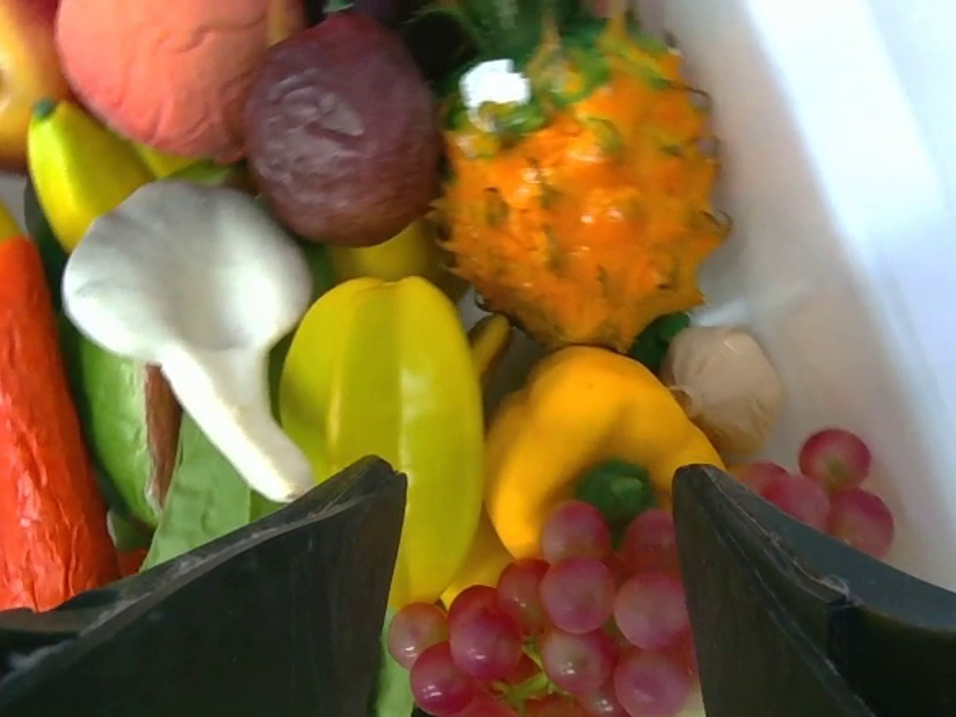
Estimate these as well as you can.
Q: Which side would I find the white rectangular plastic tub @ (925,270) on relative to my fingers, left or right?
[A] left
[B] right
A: B
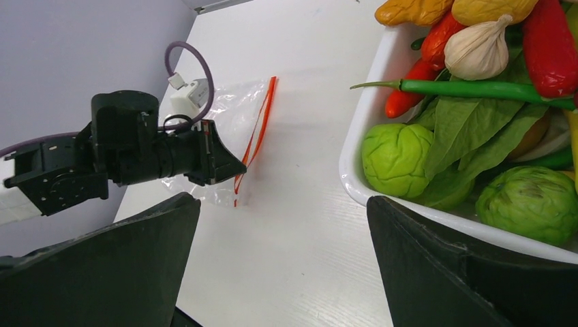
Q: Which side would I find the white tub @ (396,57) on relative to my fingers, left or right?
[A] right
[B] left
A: A
